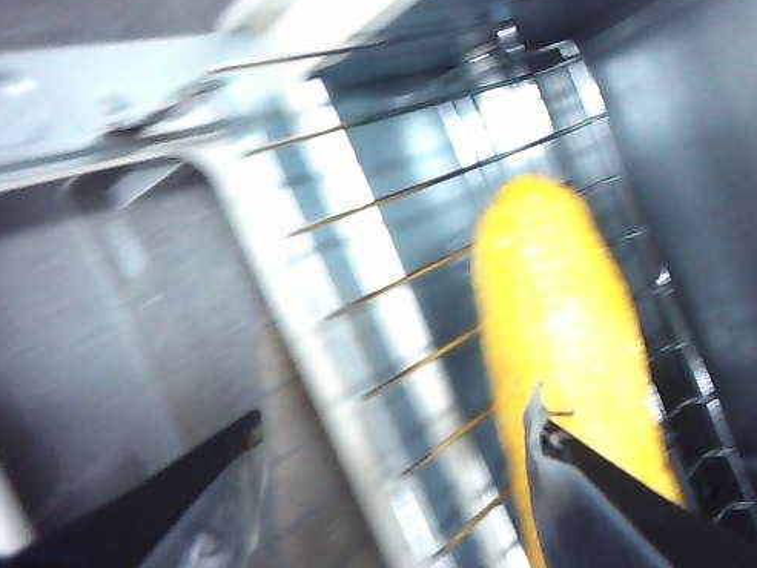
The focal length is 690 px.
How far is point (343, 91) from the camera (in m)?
0.241
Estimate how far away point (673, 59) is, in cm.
33.1
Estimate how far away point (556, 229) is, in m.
0.202
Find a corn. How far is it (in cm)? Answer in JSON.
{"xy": [550, 289], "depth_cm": 19.8}
